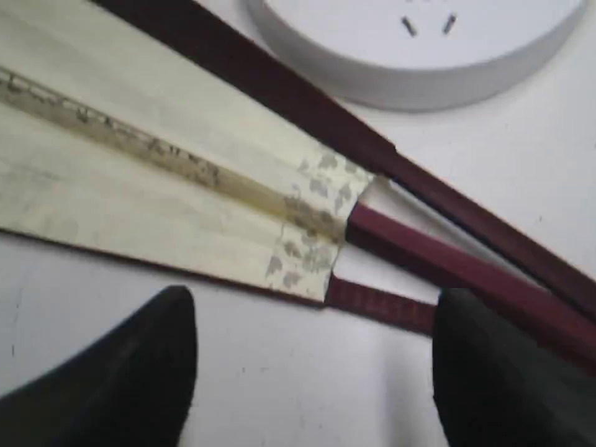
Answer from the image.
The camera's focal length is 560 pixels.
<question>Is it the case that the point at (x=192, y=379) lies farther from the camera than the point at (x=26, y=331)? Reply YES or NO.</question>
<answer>NO</answer>
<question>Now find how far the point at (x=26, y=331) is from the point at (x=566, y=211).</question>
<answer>Just about 20.1 centimetres.</answer>
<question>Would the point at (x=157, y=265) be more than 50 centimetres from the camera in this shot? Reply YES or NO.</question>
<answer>NO</answer>
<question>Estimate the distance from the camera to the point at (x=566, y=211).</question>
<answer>About 20.4 centimetres from the camera.</answer>
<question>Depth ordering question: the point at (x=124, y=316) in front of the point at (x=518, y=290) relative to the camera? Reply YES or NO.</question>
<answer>NO</answer>
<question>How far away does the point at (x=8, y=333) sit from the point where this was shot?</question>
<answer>Approximately 21.4 centimetres.</answer>
